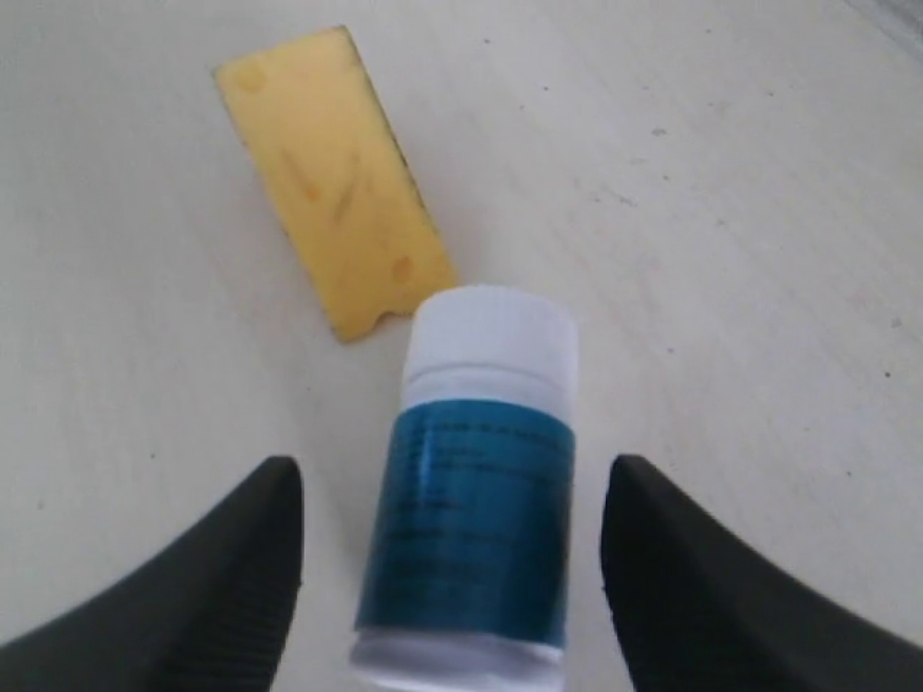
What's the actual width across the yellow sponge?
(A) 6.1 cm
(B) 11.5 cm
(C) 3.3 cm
C
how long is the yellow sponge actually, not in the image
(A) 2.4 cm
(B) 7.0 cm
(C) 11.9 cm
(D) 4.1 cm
B
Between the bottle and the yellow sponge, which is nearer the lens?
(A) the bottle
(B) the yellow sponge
A
